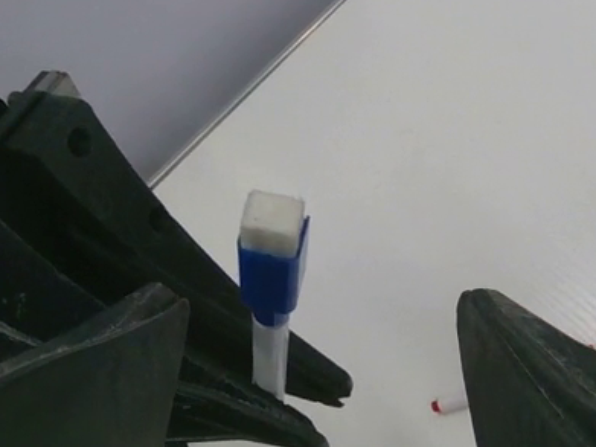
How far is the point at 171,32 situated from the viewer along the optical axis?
649 mm

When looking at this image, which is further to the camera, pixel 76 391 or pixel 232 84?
pixel 232 84

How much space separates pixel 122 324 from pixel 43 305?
0.06 m

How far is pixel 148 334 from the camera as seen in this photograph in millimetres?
122

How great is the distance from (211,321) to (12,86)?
50.4 cm

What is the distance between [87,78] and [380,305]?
369mm

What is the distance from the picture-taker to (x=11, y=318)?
0.16 m

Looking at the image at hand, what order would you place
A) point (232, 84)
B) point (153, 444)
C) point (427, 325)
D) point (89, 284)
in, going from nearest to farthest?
point (153, 444) → point (89, 284) → point (427, 325) → point (232, 84)

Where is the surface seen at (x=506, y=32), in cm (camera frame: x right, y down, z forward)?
(16.6, -15.1, 51.3)

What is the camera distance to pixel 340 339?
1.552 ft

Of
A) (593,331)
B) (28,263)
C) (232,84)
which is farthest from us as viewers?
(232,84)

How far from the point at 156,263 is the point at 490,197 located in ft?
1.06

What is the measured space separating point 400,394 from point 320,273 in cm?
11.9

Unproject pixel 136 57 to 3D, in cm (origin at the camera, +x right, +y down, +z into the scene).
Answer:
(-15.7, -16.2, 64.9)

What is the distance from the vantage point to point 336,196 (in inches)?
21.06

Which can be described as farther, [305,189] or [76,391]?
[305,189]

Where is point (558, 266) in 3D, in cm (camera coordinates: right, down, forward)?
(16.5, 2.7, 40.8)

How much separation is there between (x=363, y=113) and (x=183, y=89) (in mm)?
224

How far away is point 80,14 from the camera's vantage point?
599 millimetres

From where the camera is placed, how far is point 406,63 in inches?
21.95

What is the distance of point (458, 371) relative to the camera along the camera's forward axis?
1.363ft

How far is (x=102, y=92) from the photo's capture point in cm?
65.4

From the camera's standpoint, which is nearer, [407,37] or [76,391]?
[76,391]
